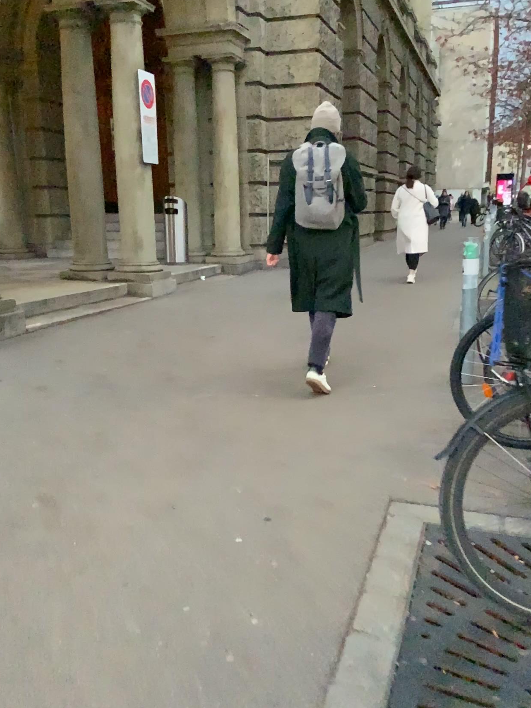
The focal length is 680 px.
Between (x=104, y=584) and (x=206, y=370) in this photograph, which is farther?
(x=206, y=370)

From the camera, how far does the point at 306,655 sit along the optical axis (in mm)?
1822

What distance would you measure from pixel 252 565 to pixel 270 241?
2713 mm

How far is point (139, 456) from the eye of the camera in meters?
3.21

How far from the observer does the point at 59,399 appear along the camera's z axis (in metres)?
4.07

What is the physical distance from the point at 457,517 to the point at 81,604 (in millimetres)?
1159

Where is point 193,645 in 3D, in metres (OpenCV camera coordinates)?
(-0.20, 0.80, 1.86)

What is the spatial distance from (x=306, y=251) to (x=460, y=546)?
8.50 ft

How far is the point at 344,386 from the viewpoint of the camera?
4.34 meters

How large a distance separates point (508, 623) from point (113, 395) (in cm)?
276

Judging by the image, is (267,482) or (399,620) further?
(267,482)

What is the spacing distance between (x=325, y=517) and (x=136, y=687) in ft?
3.55

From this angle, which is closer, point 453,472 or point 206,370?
point 453,472

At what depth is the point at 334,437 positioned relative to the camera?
3.47 meters

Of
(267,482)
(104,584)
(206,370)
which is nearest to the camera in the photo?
(104,584)

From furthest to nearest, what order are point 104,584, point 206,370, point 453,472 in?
point 206,370, point 104,584, point 453,472

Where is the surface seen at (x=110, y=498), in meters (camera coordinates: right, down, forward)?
(-0.63, 0.59, 2.77)

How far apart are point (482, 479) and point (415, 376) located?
5.39 ft

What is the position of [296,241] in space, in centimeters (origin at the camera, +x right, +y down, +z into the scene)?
(20, -71, 434)

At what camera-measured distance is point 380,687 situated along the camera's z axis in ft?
5.66

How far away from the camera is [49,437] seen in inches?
135

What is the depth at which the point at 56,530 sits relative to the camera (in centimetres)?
250

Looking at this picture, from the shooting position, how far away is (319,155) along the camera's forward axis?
164 inches
